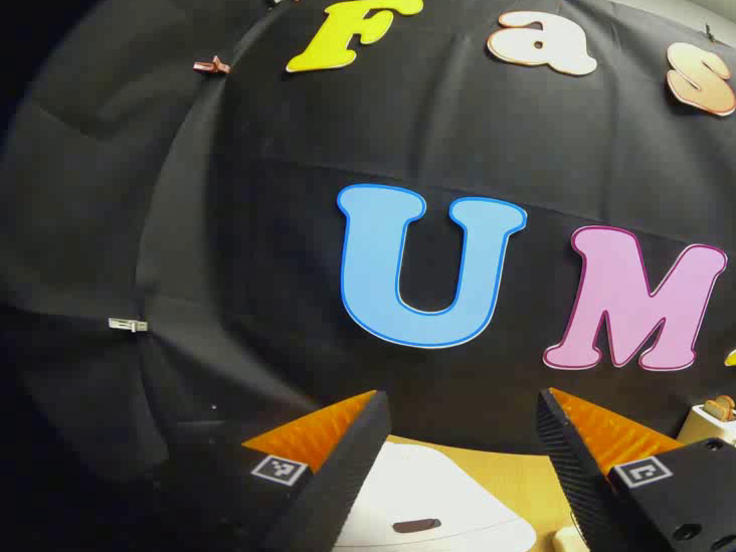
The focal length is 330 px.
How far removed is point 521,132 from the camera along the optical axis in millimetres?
472

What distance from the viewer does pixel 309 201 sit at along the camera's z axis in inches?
23.95

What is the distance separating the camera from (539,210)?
479mm

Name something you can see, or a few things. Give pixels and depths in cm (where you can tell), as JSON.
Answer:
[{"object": "white rice cooker", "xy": [425, 524]}, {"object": "table", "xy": [526, 485], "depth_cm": 49.2}, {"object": "white holder", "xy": [711, 427]}]

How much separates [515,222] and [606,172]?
0.692 ft

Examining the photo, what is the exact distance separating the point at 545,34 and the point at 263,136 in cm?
67.6

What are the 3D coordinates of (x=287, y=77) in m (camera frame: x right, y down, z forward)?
(-0.233, -0.505, 0.612)

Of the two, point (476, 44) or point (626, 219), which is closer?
point (626, 219)

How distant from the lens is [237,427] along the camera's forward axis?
2.411ft

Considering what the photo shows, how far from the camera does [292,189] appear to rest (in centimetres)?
61.8

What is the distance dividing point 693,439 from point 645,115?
0.91m

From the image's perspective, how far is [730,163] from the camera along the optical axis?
0.954ft

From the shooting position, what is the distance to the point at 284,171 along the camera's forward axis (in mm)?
620

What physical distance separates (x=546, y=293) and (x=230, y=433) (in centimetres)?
87.0

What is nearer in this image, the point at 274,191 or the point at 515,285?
the point at 515,285

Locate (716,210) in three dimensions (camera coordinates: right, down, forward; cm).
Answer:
(66.3, -13.4, 33.2)

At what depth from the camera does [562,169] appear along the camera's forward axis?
455mm
